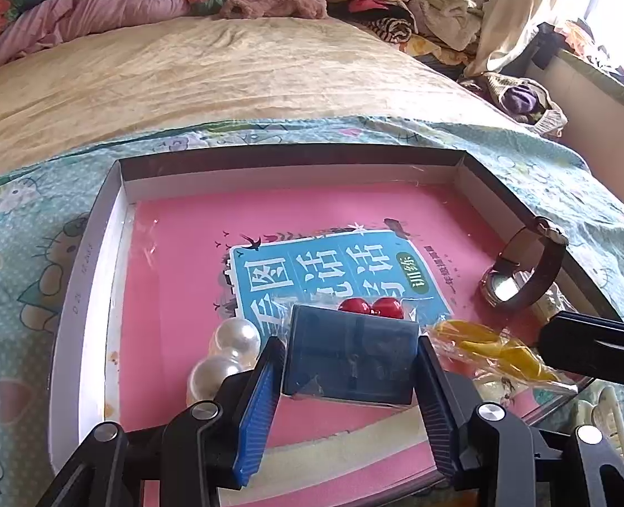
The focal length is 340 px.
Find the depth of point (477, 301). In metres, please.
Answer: 0.202 m
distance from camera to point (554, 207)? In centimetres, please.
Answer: 32.5 cm
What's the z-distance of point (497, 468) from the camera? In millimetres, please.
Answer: 50 mm
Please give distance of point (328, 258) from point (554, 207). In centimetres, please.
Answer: 29.8 cm
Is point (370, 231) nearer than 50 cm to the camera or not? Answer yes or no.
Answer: yes
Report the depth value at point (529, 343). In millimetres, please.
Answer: 179 mm
